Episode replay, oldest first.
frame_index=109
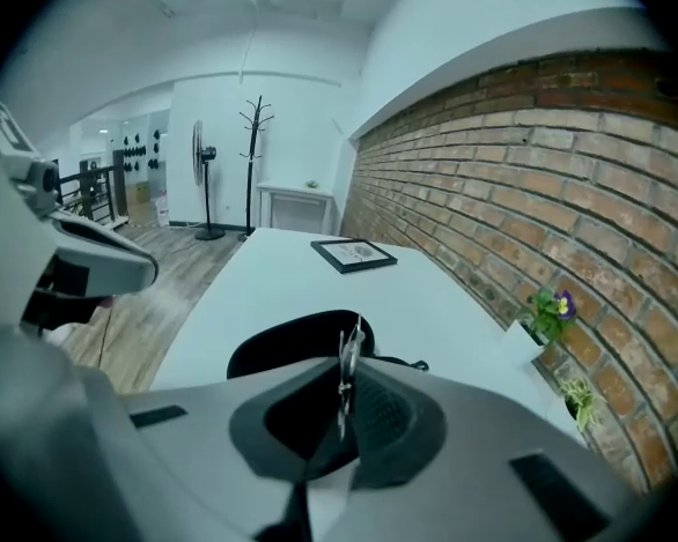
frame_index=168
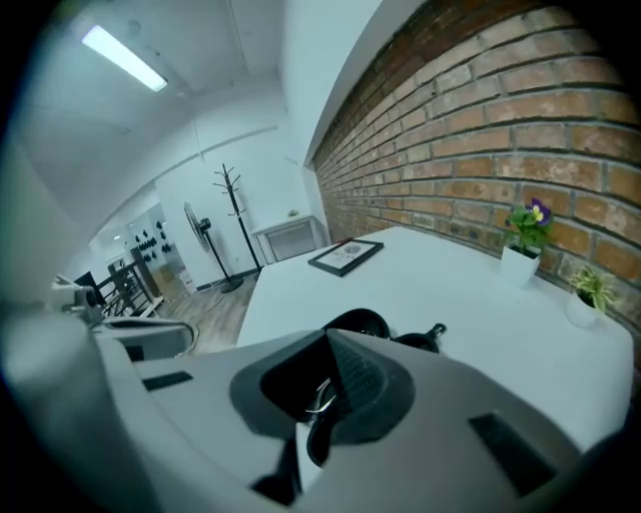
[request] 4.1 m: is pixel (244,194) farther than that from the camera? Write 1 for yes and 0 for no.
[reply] 0
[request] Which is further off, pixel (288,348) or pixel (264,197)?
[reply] Measured from the camera, the farther of pixel (288,348) and pixel (264,197) is pixel (264,197).
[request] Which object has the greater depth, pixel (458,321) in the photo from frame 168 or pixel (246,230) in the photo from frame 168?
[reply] From the camera's viewpoint, the farther of pixel (458,321) in the photo from frame 168 and pixel (246,230) in the photo from frame 168 is pixel (246,230) in the photo from frame 168.
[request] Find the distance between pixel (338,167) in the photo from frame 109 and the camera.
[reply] The distance from the camera to pixel (338,167) in the photo from frame 109 is 2.01 m.
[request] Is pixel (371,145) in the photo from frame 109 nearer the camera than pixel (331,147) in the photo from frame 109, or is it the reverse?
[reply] In the depth comparison of pixel (371,145) in the photo from frame 109 and pixel (331,147) in the photo from frame 109, the closer one is pixel (371,145) in the photo from frame 109.
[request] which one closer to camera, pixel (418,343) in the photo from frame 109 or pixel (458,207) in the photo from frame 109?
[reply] Of pixel (418,343) in the photo from frame 109 and pixel (458,207) in the photo from frame 109, nearest the camera position is pixel (418,343) in the photo from frame 109.
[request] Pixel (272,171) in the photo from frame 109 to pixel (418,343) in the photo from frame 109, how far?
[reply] The actual distance between pixel (272,171) in the photo from frame 109 and pixel (418,343) in the photo from frame 109 is close to 2.39 m.
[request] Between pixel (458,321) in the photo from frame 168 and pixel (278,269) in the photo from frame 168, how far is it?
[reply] The real-world distance between pixel (278,269) in the photo from frame 168 and pixel (458,321) in the photo from frame 168 is approximately 0.49 m.
